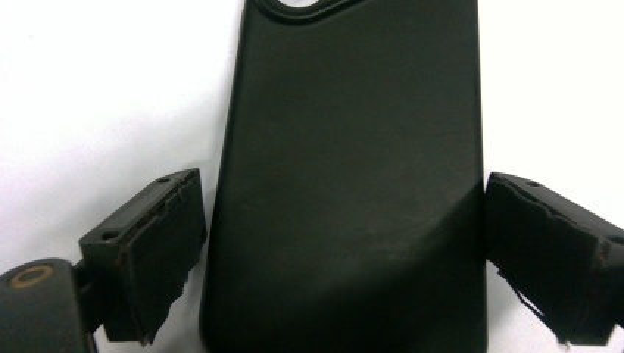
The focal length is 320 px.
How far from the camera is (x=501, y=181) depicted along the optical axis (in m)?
0.078

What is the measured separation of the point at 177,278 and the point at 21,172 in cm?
7.1

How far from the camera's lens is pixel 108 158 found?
0.331 ft

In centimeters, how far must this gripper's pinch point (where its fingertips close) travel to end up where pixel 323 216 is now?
3.2

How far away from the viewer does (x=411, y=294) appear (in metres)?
0.080

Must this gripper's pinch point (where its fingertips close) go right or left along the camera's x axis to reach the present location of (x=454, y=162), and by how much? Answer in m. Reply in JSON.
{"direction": "right", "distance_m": 0.029}

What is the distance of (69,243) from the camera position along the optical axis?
9.5 cm

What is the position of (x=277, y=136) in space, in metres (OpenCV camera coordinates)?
(-0.010, -0.011, 0.089)

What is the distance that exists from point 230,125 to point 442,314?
74 millimetres

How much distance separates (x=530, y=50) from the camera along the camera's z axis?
0.110 metres

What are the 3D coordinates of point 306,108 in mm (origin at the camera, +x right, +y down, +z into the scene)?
(-2, -20, 91)

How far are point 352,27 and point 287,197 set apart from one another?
0.060 metres

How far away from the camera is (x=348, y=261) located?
8.1 centimetres

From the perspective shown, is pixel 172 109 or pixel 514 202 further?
pixel 172 109

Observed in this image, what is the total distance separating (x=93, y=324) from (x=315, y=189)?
0.176ft

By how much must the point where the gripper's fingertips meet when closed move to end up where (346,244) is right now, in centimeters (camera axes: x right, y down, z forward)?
(-0.1, 1.0, -3.2)

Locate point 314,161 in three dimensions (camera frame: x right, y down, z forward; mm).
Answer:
(1, -4, 87)

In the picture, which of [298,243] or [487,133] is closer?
[298,243]

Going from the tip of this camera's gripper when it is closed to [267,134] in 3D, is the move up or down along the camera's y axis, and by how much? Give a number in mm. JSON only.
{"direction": "up", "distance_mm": 19}

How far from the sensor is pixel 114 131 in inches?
4.05

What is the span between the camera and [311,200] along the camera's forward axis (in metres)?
0.084

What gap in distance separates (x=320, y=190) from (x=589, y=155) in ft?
0.293

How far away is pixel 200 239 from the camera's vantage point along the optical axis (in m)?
0.084
